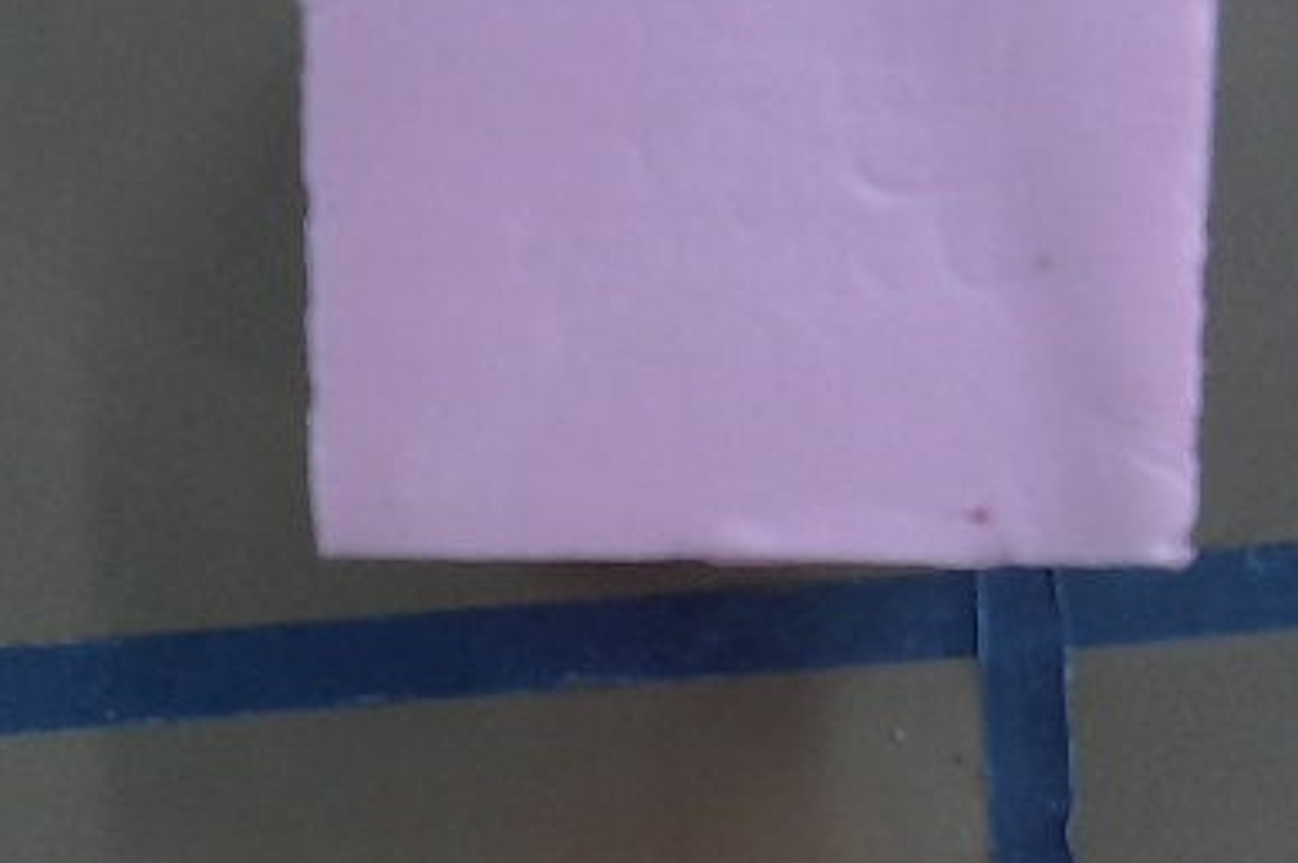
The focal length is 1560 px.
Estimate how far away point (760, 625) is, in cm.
16.8
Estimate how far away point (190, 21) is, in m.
0.159
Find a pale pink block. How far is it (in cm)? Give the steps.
Position in the image: (760, 35)
Opposite edges: (308, 129), (1208, 129)
Span in pixels = 1208 - 308 = 900 px
Actual span ≈ 6.1 cm
Distance from the camera = focal length * actual span / span in pixels = 1560 * 6.1 / 900 = 10.6 cm
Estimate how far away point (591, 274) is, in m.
0.107
